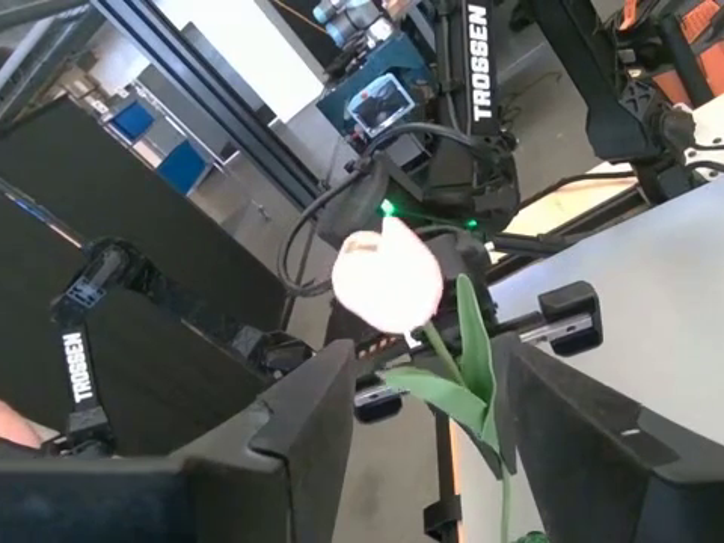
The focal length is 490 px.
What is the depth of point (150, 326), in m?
2.326
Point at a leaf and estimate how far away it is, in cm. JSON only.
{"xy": [438, 391], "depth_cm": 21.4}
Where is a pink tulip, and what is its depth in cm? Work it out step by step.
Position in the image: (388, 278)
Opposite edges: (348, 238), (429, 319)
Size in the image = sqrt((429 - 348)^2 + (319 - 238)^2) = 115 px
Physical size: about 4.0 cm
Depth = focal length * physical size / size in the image = 490 * 4.0 / 115 = 17.0 cm
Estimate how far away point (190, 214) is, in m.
2.915
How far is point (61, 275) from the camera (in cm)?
207.7
